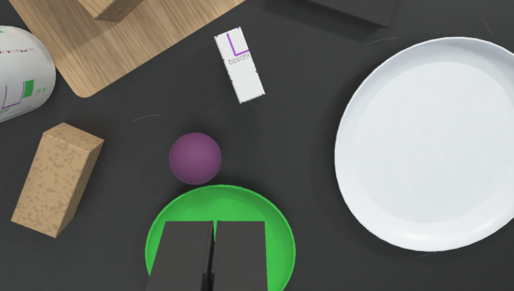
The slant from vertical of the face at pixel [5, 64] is 0°.
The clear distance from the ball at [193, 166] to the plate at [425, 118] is 10.2 centimeters.
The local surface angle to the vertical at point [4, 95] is 0°.
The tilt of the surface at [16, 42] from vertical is 0°.
